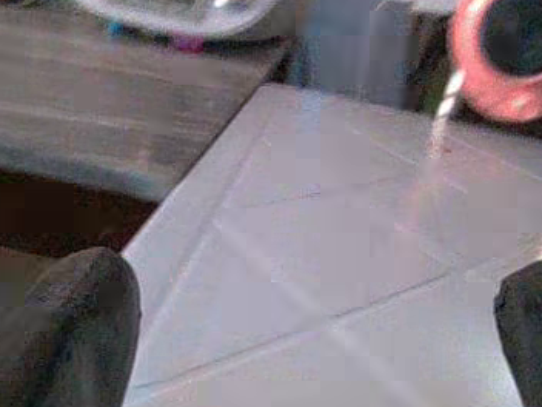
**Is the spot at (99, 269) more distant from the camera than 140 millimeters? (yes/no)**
No.

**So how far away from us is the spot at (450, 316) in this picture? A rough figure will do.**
~313 millimeters.

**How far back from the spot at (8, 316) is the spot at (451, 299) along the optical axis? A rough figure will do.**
~253 millimeters.

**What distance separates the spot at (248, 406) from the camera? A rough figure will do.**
~220 millimeters.

